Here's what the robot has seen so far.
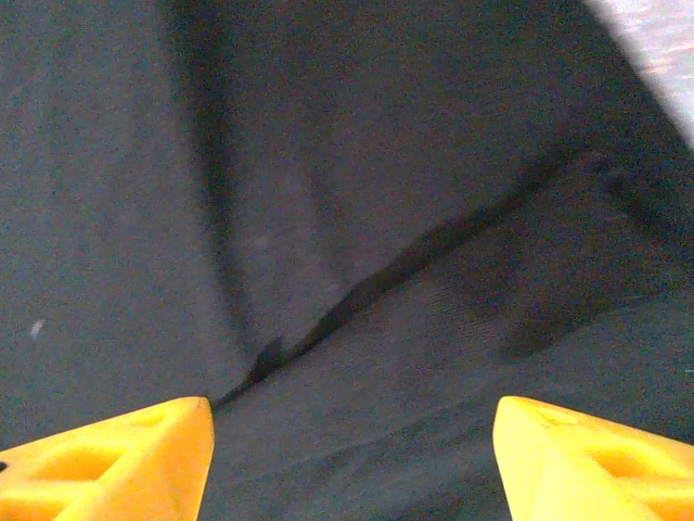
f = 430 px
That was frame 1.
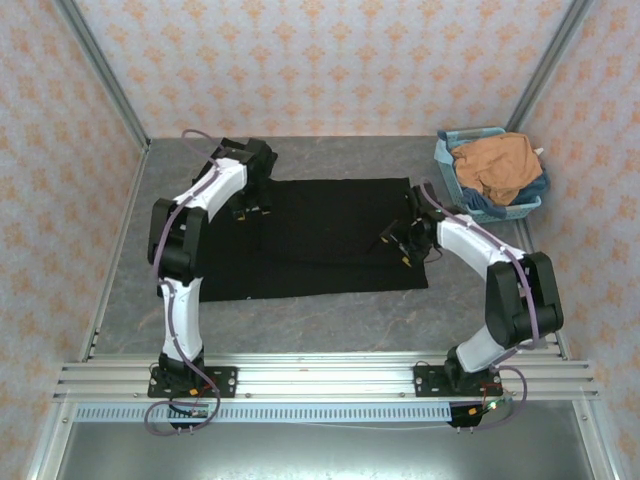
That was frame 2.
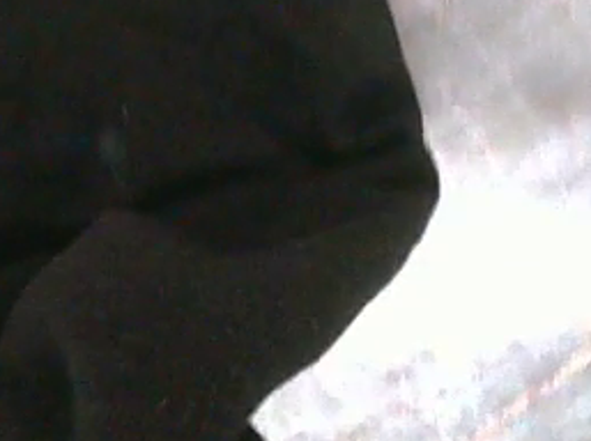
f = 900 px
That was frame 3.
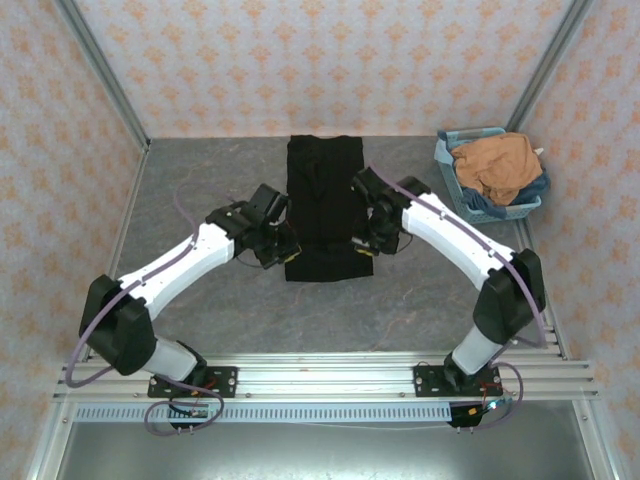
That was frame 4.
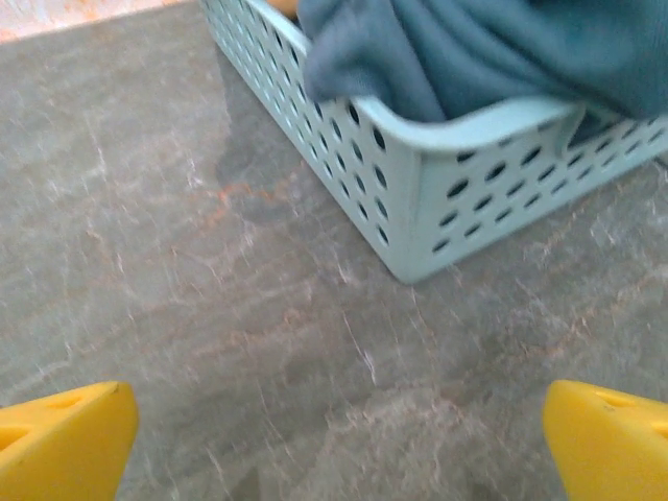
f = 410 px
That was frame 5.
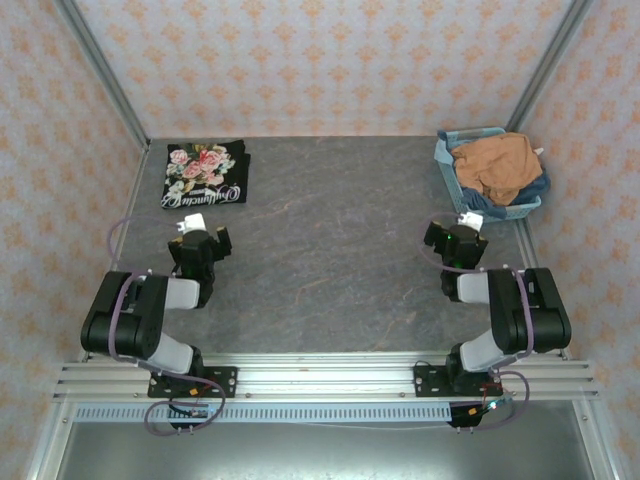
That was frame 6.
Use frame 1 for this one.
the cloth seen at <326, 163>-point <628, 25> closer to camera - point <628, 25>
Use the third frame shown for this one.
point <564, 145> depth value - 21.1 cm
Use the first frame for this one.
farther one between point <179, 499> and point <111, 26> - point <111, 26>
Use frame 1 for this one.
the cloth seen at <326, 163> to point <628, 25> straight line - 8.0 cm
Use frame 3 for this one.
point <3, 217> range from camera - 21.6 cm
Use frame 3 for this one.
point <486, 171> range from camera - 21.4 cm
